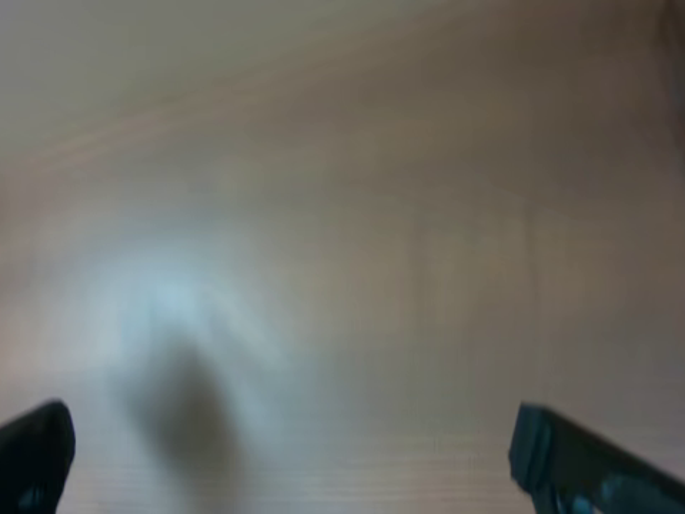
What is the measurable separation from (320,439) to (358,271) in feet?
0.574

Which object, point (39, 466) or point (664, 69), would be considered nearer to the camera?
point (39, 466)

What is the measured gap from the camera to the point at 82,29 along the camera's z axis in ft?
1.780

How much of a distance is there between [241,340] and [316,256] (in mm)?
127

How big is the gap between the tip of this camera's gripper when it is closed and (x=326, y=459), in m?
0.397

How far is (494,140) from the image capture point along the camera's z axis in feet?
1.631

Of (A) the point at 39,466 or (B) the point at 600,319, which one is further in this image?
(B) the point at 600,319

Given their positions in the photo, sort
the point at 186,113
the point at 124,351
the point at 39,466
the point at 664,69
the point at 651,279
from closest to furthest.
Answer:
the point at 39,466 < the point at 651,279 < the point at 664,69 < the point at 124,351 < the point at 186,113

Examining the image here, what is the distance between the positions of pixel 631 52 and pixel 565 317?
0.276m

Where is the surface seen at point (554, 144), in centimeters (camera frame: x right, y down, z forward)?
(20.9, -11.1, 47.9)

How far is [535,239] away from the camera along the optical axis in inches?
18.05

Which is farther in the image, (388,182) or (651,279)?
(388,182)

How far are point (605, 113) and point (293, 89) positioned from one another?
35.0 cm

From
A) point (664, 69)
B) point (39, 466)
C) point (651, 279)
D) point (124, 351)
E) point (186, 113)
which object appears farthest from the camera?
point (186, 113)

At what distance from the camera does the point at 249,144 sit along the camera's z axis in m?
0.591

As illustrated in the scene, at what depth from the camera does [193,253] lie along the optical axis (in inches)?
22.45

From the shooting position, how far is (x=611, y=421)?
402 millimetres

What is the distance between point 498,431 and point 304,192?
320 millimetres

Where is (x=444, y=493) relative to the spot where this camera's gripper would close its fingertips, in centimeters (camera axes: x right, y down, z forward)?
(9.9, 17.6, 32.6)

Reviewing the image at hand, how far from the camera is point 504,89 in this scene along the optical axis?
0.510 m

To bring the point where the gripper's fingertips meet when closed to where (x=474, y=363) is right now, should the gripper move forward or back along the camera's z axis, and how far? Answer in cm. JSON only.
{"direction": "forward", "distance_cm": 34.9}

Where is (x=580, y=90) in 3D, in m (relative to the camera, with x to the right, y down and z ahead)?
(0.238, -0.168, 0.486)

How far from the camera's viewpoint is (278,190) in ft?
1.833

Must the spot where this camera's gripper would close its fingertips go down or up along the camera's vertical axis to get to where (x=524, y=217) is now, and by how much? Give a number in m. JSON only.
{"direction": "up", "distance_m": 0.073}

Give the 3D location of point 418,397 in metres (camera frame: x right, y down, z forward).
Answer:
(0.071, 0.134, 0.448)

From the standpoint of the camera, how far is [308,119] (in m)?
0.575

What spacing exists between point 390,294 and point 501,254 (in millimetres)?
114
